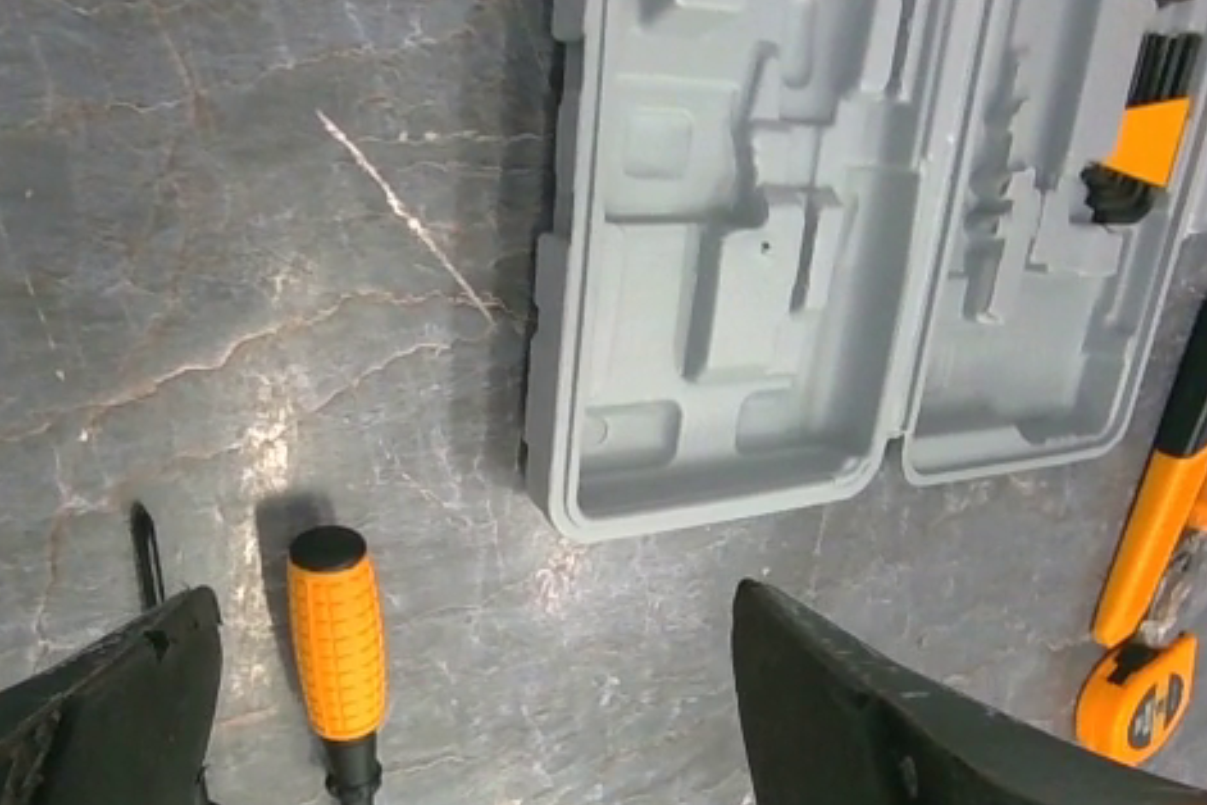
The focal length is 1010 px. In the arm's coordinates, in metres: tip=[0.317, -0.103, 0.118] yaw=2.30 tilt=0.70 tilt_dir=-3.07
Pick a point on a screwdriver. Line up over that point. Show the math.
Screwdriver: pixel (336, 631)
Going straight down, the gripper lands at: (269, 433)
Offset right in the picture ~ 0.007 m
Offset up in the picture ~ -0.045 m
Picture right, in the arm's axes = (cos(yaw), sin(yaw)) = (cos(2.30), sin(2.30)) = (-0.666, 0.746)
Picture up, in the arm's axes = (-sin(yaw), cos(yaw)) = (-0.746, -0.666)
Move = offset right * picture right + offset up * picture up = 0.007 * (-0.666, 0.746) + (-0.045) * (-0.746, -0.666) = (0.029, 0.035) m
New position = tip + move = (0.317, -0.103) + (0.029, 0.035) = (0.346, -0.068) m
Length of the move = sqrt(0.029**2 + 0.035**2) = 0.045 m
Lined up before moving (within 0.02 m)? 0.045 >= 0.02, so no
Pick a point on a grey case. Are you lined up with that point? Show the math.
Grey case: pixel (826, 249)
Going straight down, the gripper lands at: (269, 433)
Offset right in the picture ~ 0.153 m
Offset up in the picture ~ 0.038 m
Picture right, in the arm's axes = (cos(yaw), sin(yaw)) = (cos(2.30), sin(2.30)) = (-0.666, 0.746)
Picture up, in the arm's axes = (-sin(yaw), cos(yaw)) = (-0.746, -0.666)
Move = offset right * picture right + offset up * picture up = 0.153 * (-0.666, 0.746) + 0.038 * (-0.746, -0.666) = (-0.130, 0.089) m
New position = tip + move = (0.317, -0.103) + (-0.130, 0.089) = (0.187, -0.014) m
Length of the move = sqrt((-0.130)**2 + 0.089**2) = 0.158 m
Lined up (within 0.02 m)? 0.158 >= 0.02, so no
